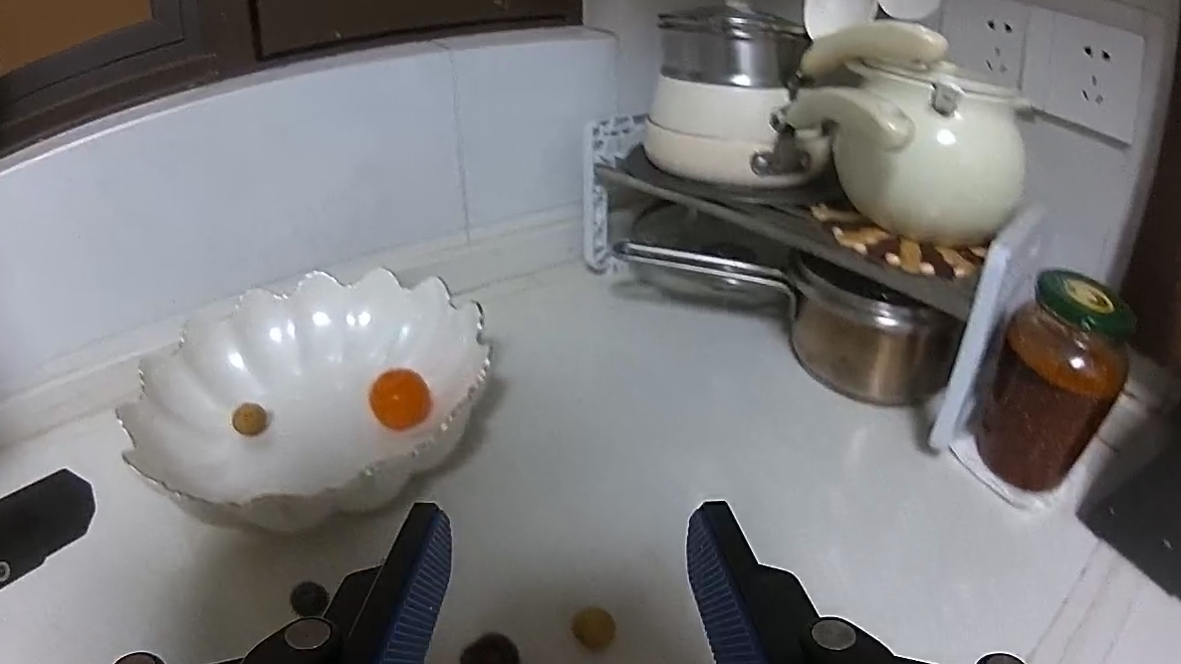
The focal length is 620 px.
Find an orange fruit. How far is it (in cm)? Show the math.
Location: (398, 399)
Edge pixels: (371, 413), (428, 385)
Span in pixels = √((428 − 371)² + (413 − 385)²) = 64 px
True span ≈ 4.6 cm
Distance from the camera = focal length × true span ÷ span in pixels = 620 × 4.6 ÷ 64 = 44.6 cm
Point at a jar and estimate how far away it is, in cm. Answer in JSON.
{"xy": [1054, 394], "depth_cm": 30.8}
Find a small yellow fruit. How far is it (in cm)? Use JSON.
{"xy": [592, 628], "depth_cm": 28.6}
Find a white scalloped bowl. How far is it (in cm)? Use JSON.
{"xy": [212, 364], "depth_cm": 45.7}
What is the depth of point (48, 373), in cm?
43.0
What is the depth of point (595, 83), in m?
0.609
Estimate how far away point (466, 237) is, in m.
0.619
